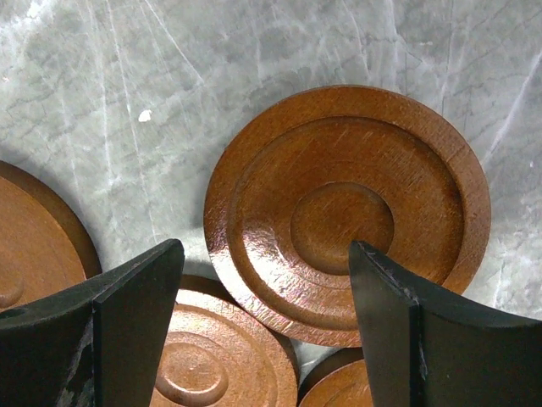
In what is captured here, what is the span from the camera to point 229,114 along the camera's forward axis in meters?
0.143

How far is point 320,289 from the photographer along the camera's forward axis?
6.14 inches

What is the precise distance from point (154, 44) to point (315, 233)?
0.095m

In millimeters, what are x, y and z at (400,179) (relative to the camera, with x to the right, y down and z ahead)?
(49, -9, 137)

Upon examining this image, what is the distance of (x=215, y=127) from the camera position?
0.478 feet

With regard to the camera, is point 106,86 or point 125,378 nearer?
point 125,378

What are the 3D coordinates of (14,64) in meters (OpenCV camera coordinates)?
(-0.102, -0.056, 0.147)

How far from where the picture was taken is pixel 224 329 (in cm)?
16.7

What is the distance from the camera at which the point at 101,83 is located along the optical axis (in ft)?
0.477

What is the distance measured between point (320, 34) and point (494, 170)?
0.083 meters

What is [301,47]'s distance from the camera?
0.131 m

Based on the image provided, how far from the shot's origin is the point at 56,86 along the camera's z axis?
5.84 inches

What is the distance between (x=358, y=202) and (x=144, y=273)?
0.082 metres

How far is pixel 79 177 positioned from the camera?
0.161 m

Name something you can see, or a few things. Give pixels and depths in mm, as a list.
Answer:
- bench (83,102): 149 mm

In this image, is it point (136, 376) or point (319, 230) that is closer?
point (136, 376)

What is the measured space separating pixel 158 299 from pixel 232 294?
1.58 inches

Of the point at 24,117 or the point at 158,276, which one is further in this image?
the point at 24,117
